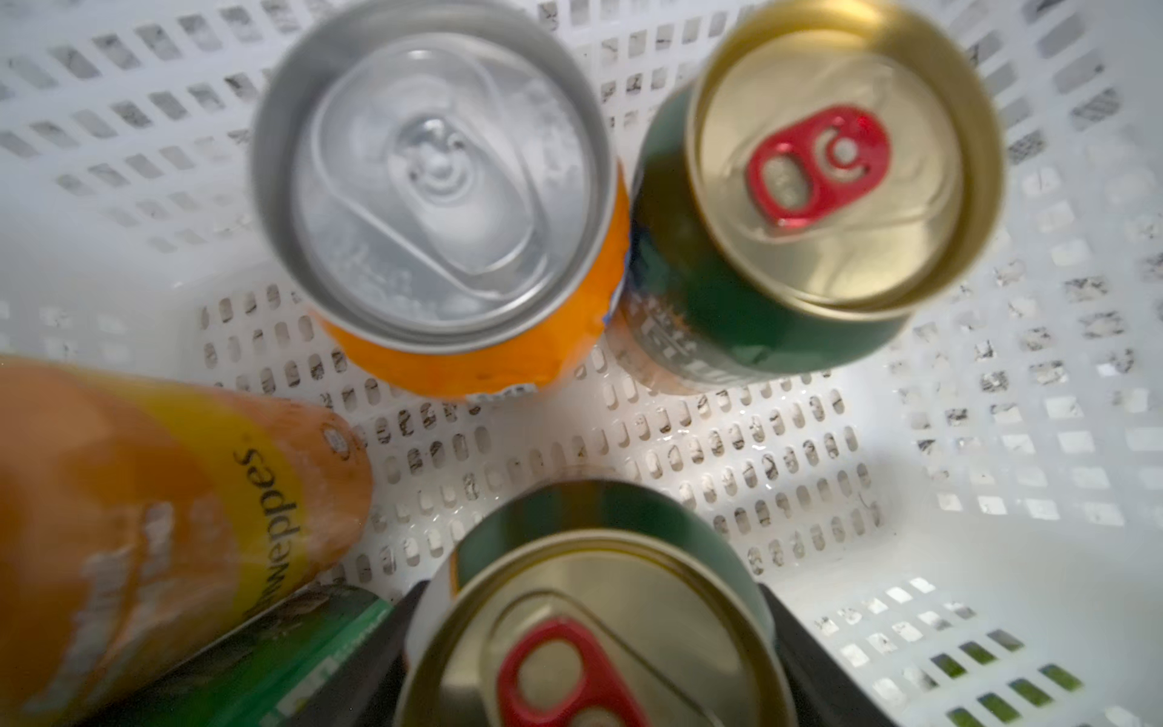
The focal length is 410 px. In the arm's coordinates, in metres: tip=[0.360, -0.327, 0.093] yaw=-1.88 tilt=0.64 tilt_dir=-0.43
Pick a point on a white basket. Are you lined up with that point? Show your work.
White basket: pixel (945, 440)
Spot straight below the gripper: (587, 601)
Error right in the picture ~ 0.142 m
Error up in the picture ~ 0.035 m
Picture right, in the arm's axes = (cos(yaw), sin(yaw)) = (cos(-1.88), sin(-1.88)) = (-0.304, -0.953)
Picture up, in the arm's axes = (-sin(yaw), cos(yaw)) = (0.953, -0.304)
Move = error right * picture right + error up * picture up = 0.142 * (-0.304, -0.953) + 0.035 * (0.953, -0.304) = (-0.010, -0.146) m
Target = tip + move = (0.360, -0.327) + (-0.010, -0.146) = (0.350, -0.473) m
Distance to move = sqrt((-0.010)**2 + (-0.146)**2) = 0.146 m
Lined up (within 0.02 m)? 0.146 >= 0.02, so no
